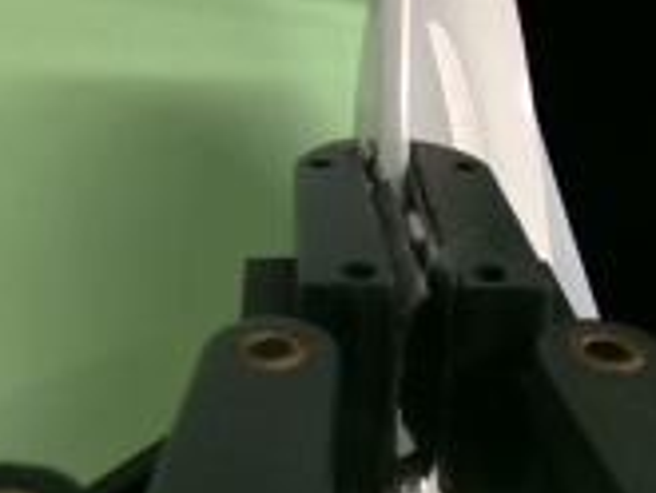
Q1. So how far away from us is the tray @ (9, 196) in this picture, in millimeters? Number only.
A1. 179

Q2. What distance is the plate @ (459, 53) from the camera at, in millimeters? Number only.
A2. 235

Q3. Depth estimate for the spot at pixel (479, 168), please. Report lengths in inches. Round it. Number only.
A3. 5

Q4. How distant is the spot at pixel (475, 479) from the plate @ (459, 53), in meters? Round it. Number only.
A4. 0.17

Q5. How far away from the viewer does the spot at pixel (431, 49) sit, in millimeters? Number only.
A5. 221

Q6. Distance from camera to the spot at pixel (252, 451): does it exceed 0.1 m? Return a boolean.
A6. false

